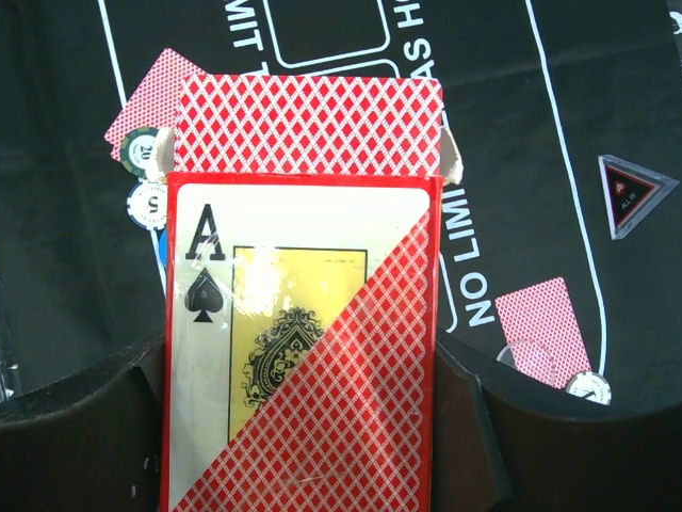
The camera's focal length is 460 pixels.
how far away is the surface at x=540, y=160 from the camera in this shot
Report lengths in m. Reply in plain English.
The camera sees the surface at x=540, y=160 at a depth of 0.398 m.
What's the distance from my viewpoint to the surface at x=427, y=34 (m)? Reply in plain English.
From the lens, the surface at x=427, y=34 is about 0.387 m away.
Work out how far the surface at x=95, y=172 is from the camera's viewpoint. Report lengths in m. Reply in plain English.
The surface at x=95, y=172 appears at a camera distance of 0.341 m.
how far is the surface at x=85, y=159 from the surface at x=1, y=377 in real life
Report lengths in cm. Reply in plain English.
The surface at x=1, y=377 and the surface at x=85, y=159 are 17.6 cm apart.
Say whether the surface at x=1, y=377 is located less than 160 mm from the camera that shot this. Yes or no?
No.
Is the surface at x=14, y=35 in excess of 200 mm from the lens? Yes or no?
Yes.
